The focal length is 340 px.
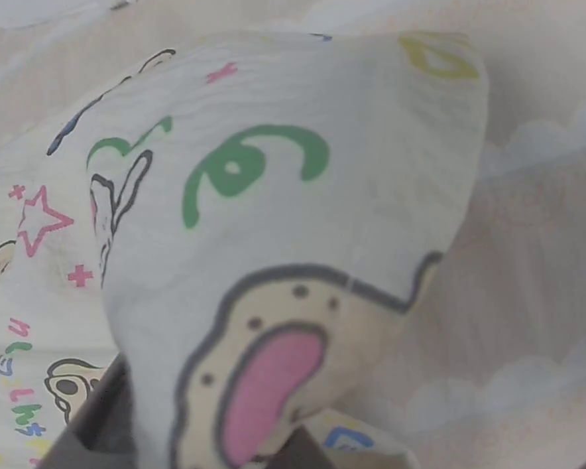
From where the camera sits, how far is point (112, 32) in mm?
162

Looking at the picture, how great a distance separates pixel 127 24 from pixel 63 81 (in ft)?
0.192

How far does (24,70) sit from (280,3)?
19.9cm

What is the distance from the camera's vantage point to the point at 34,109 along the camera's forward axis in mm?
173

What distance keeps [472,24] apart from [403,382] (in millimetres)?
134

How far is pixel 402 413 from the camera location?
0.405ft

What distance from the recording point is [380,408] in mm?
125

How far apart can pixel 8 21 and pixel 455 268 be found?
0.356 m

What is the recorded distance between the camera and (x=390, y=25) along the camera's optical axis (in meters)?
0.128

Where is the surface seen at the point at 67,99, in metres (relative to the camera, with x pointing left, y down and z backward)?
(0.135, -0.078, -0.166)

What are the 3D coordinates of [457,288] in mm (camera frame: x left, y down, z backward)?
(-56, 20, -122)

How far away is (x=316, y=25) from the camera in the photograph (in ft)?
0.442

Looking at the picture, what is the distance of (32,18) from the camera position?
0.585ft

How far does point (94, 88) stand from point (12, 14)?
155mm

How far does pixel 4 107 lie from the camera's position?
183 millimetres

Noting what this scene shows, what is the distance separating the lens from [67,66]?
16.9cm

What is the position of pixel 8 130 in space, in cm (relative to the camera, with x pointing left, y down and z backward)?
(19.9, -6.6, -17.9)
